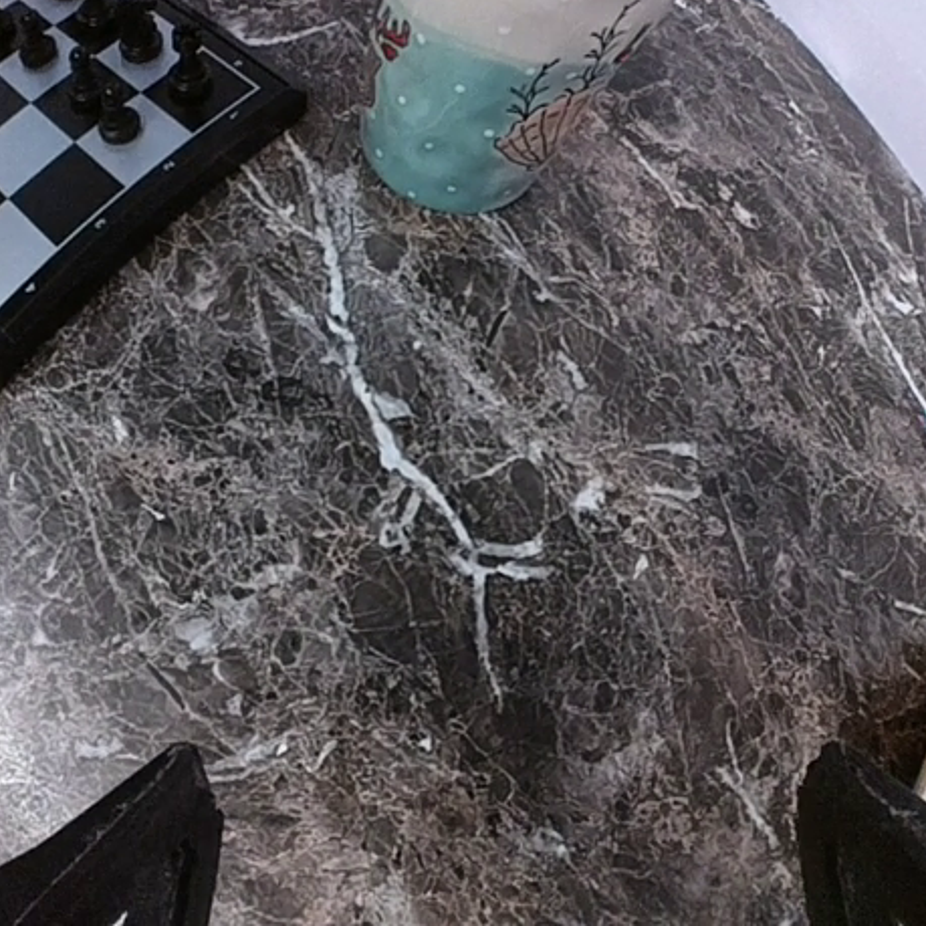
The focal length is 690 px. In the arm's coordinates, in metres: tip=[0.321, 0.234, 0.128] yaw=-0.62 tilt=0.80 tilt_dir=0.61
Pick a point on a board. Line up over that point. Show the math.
Board: at (11, 204)
Going straight down, the gripper lands at: (385, 718)
Gap right in the picture ≈ -0.144 m
Gap up in the picture ≈ 0.155 m
Picture right, in the arm's axes = (cos(yaw), sin(yaw)) = (cos(-0.62), sin(-0.62)) = (0.814, -0.581)
Picture up, in the arm's axes = (-sin(yaw), cos(yaw)) = (0.581, 0.814)
Move = gap right * picture right + gap up * picture up = -0.144 * (0.814, -0.581) + 0.155 * (0.581, 0.814) = (-0.027, 0.210) m
Target = tip + move = (0.321, 0.234) + (-0.027, 0.210) = (0.294, 0.444) m
Length of the move = sqrt((-0.027)^2 + 0.210^2) = 0.212 m
Lined up before the move (within 0.02 m)? 0.212 >= 0.02, so no
